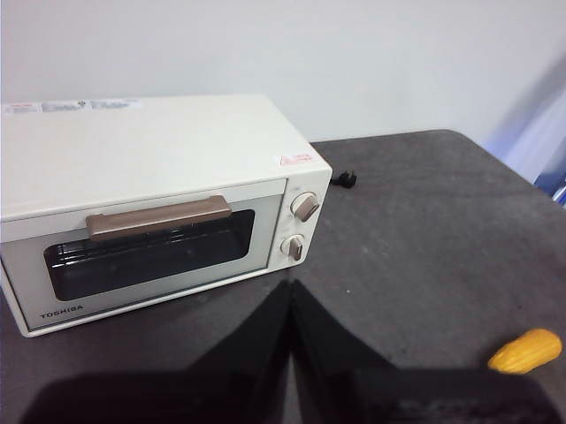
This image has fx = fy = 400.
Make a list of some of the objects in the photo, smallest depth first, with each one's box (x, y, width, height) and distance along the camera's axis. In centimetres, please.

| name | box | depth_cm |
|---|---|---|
| white toaster oven | [1, 95, 331, 242] | 38.0 |
| yellow corn cob | [488, 329, 74, 45] | 54.5 |
| black power plug | [330, 170, 27, 19] | 82.2 |

